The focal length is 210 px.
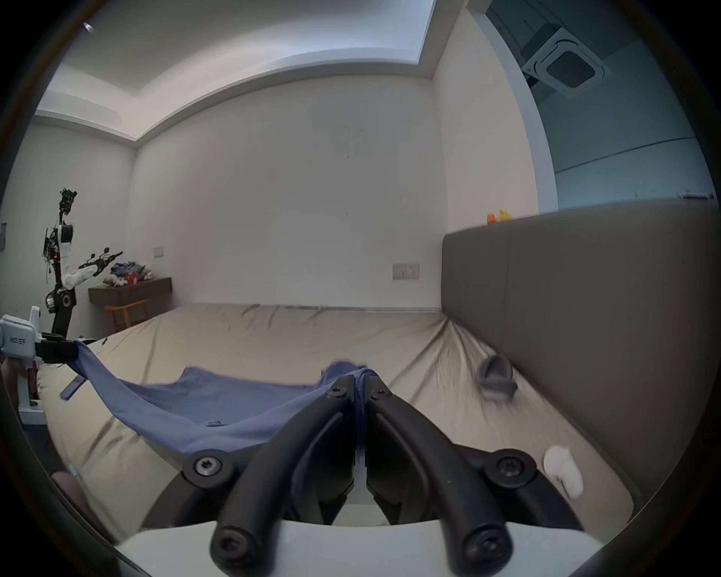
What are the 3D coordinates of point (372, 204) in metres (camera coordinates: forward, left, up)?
(1.326, -0.076, 0.555)

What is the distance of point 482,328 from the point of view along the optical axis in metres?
0.785

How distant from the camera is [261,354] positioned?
73.6 cm

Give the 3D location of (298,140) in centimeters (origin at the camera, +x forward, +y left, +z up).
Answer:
(126.1, 45.2, 107.3)

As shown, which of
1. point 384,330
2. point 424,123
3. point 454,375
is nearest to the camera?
point 454,375

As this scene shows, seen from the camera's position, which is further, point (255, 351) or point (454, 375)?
point (255, 351)

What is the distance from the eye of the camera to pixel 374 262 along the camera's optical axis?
4.550ft

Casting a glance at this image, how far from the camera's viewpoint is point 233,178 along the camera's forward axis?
4.278 ft

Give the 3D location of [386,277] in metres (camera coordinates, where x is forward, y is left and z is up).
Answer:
(1.400, -0.173, 0.074)

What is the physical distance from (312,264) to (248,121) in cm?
134.6

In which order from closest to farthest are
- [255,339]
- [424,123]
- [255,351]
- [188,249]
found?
[255,351] → [255,339] → [424,123] → [188,249]

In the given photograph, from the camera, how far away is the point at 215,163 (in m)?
1.278

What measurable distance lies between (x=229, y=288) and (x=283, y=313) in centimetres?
57.1

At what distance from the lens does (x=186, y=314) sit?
3.801 ft

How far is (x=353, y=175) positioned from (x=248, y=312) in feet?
3.736

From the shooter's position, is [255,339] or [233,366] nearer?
[233,366]

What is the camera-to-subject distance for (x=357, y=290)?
1420mm

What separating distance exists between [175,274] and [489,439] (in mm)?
2274

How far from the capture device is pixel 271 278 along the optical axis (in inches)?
55.89

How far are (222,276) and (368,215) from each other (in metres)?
1.185

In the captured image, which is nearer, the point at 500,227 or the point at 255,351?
the point at 500,227

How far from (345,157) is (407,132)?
0.483 m

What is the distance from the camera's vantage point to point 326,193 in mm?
1323
